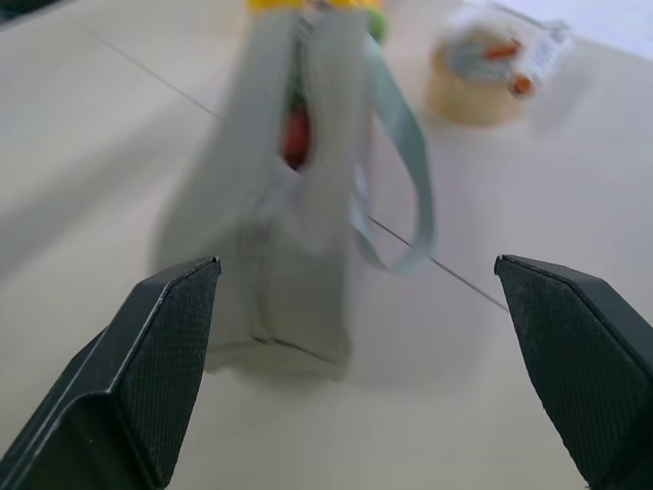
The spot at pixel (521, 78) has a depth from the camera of 38.7cm.
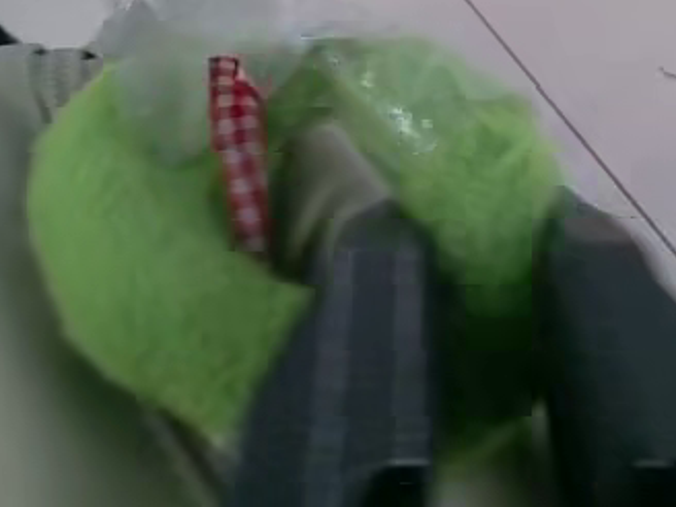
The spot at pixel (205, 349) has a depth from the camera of 9.5cm.
